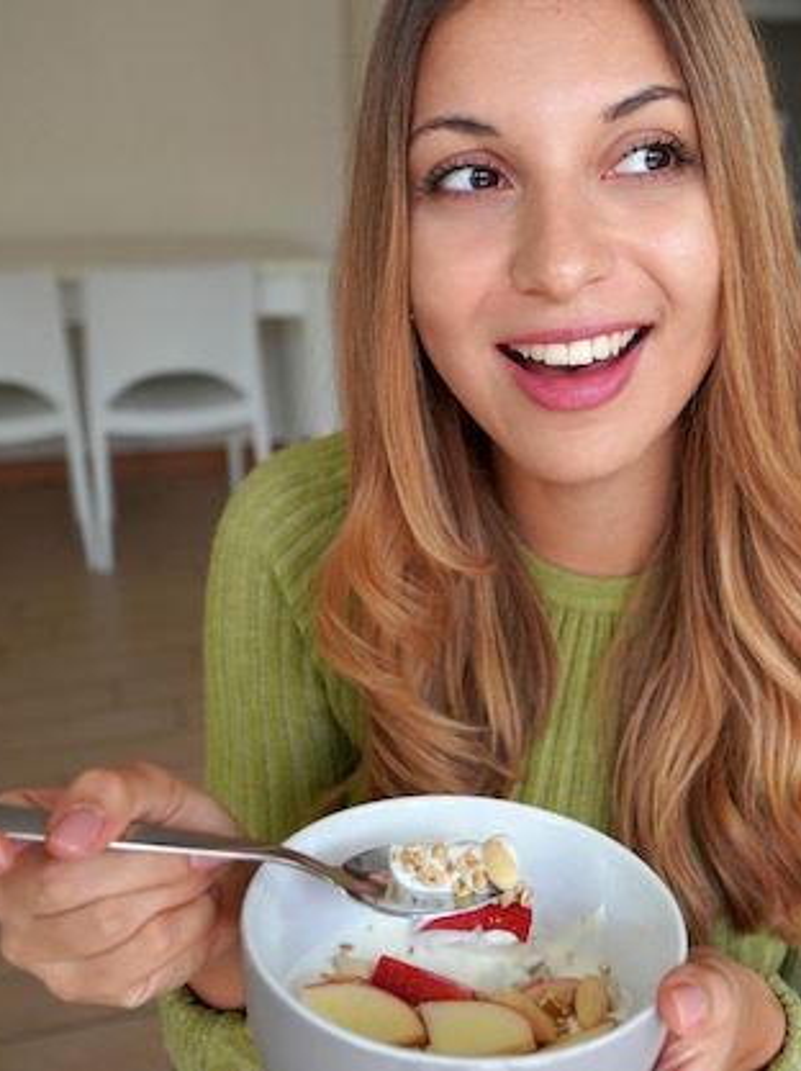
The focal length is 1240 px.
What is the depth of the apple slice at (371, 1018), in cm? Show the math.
Opposite edges: (303, 988), (426, 1039)
Actual size: about 5.7 cm
Size in pixels = sqrt((426 - 303)^2 + (1039 - 988)^2) = 133 px
Distance from the camera = focal length * actual size / size in pixels = 1240 * 5.7 / 133 = 53.1 cm
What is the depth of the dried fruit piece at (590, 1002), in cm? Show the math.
Opposite edges: (592, 975), (592, 1029)
Actual size: about 2.5 cm
Size in pixels = 1029 - 975 = 54 px
Distance from the camera = focal length * actual size / size in pixels = 1240 * 2.5 / 54 = 57.4 cm
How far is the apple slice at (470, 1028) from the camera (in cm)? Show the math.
Opposite edges: (424, 1029), (532, 1029)
Actual size: about 4.5 cm
Size in pixels = 532 - 424 = 108 px
Distance from the camera = focal length * actual size / size in pixels = 1240 * 4.5 / 108 = 51.7 cm
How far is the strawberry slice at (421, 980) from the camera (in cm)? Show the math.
Opposite edges: (376, 961), (476, 998)
Actual size: about 4.8 cm
Size in pixels = sqrt((476 - 376)^2 + (998 - 961)^2) = 107 px
Distance from the camera = focal length * actual size / size in pixels = 1240 * 4.8 / 107 = 55.6 cm
